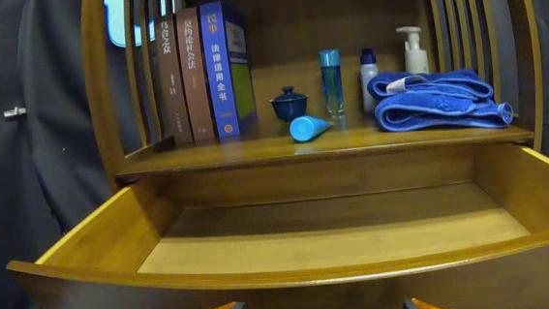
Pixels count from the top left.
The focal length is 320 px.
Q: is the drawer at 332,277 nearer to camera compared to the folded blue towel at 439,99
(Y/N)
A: Y.
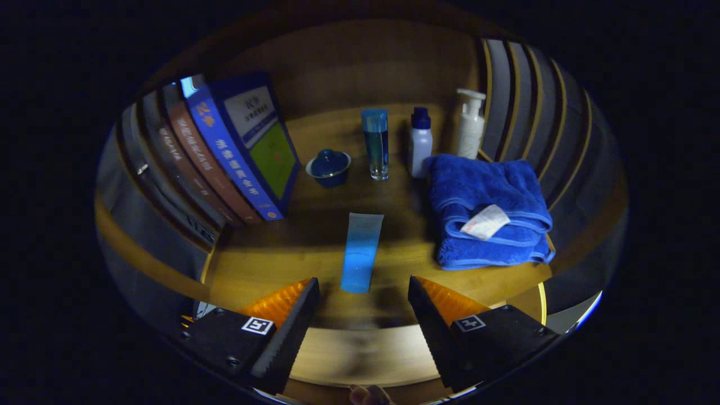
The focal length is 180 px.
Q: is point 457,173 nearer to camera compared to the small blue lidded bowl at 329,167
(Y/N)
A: Y.
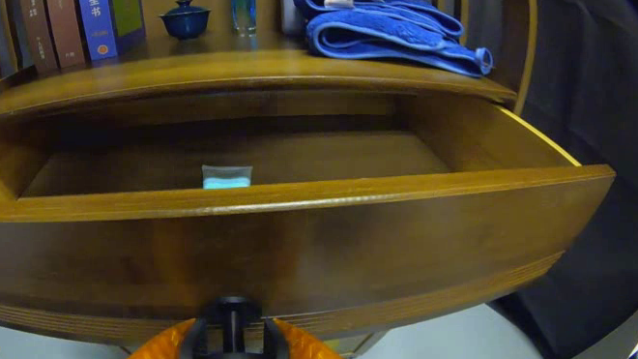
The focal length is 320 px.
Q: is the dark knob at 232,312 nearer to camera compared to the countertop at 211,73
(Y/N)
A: Y.
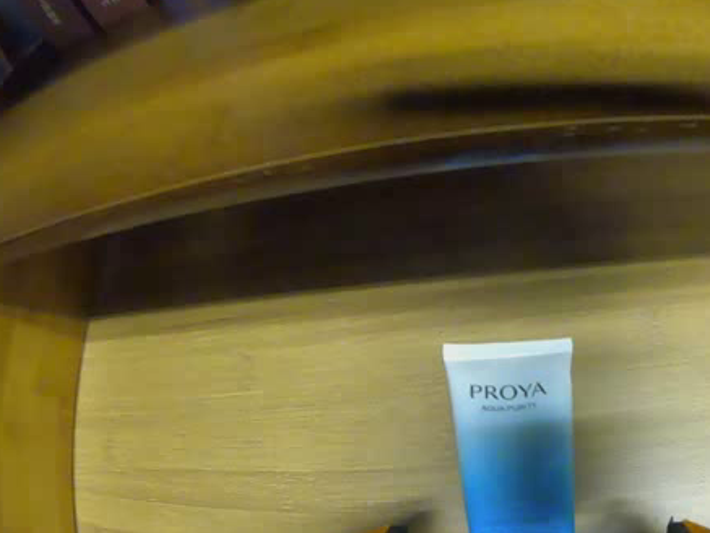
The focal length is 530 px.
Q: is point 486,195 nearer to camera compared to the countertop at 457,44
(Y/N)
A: N.
